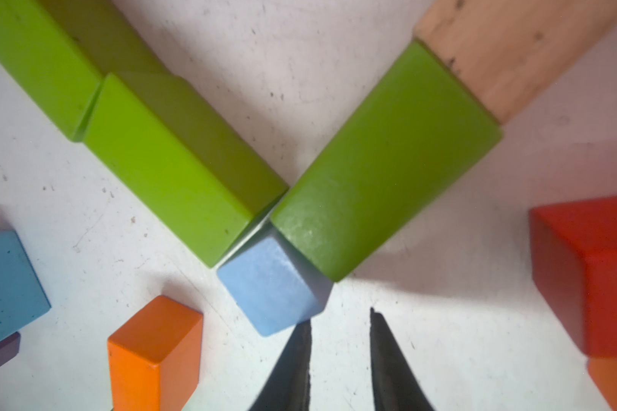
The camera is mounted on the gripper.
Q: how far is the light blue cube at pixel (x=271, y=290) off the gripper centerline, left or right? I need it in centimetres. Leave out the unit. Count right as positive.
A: -2.5
